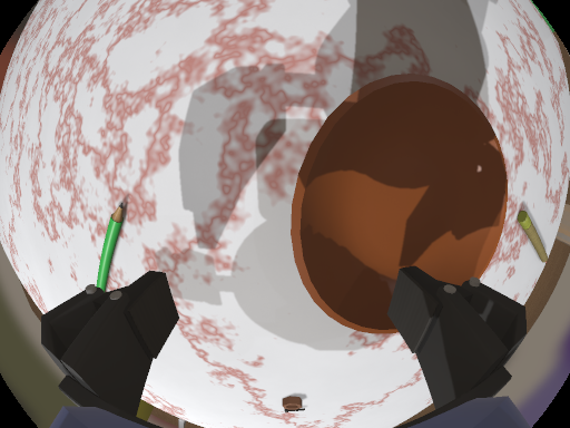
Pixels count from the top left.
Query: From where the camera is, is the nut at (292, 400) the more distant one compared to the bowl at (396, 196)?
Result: Yes
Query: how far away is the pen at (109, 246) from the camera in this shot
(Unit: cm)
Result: Looks like 8.8 centimetres.
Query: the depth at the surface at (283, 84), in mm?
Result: Somewhere near 73 millimetres.
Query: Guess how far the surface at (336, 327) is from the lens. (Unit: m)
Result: 0.103 metres.
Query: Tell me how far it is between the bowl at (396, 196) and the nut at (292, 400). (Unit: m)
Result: It's about 0.180 metres.
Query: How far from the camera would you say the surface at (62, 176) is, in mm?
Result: Its depth is about 86 millimetres.
